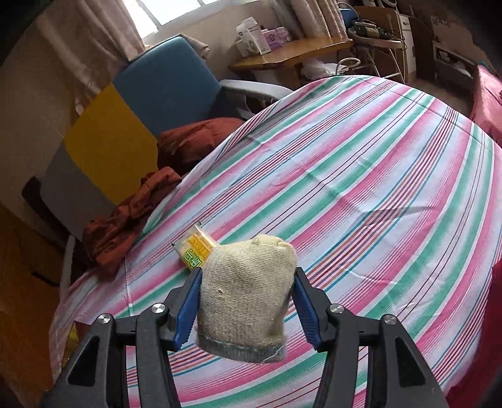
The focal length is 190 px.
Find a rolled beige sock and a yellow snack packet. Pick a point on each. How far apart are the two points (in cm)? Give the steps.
Rolled beige sock: pixel (246, 292), depth ~ 9.3 cm
Yellow snack packet: pixel (196, 249), depth ~ 24.5 cm
Gap across the image ~ 6.6 cm
Depth gap = 24.5 - 9.3 = 15.2 cm
Distance = sqrt(gap across the image**2 + depth gap**2) = sqrt(6.6**2 + 15.2**2) = 16.6 cm
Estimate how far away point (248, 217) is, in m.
0.261
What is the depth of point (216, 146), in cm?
47.7
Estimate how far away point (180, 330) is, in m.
0.067
